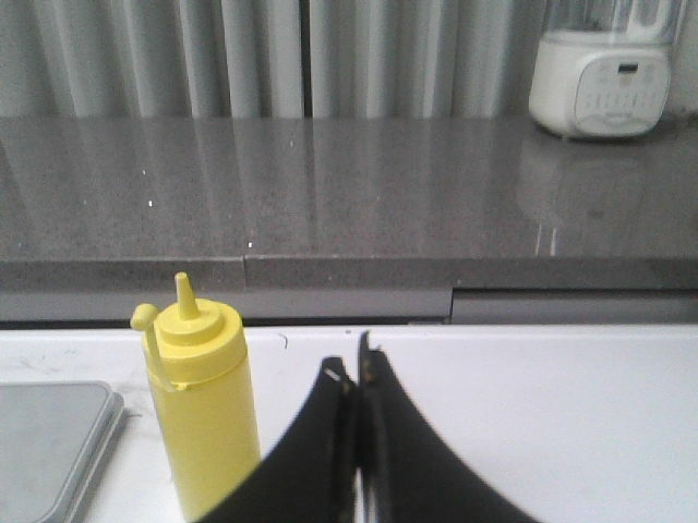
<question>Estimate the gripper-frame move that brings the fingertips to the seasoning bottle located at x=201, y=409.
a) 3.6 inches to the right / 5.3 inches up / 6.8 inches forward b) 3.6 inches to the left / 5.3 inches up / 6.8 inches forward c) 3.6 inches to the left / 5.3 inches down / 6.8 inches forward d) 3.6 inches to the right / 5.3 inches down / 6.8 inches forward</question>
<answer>c) 3.6 inches to the left / 5.3 inches down / 6.8 inches forward</answer>
